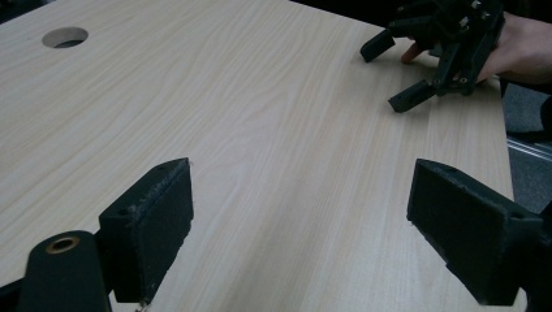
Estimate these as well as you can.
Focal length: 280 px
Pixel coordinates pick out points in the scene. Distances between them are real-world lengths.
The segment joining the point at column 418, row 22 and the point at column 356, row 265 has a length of 11 inches.
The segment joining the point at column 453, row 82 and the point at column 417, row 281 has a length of 7 inches.
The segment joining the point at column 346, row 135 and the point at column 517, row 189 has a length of 51 inches.
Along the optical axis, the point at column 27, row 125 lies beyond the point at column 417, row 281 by 2 inches.
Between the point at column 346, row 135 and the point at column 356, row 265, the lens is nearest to the point at column 356, row 265.
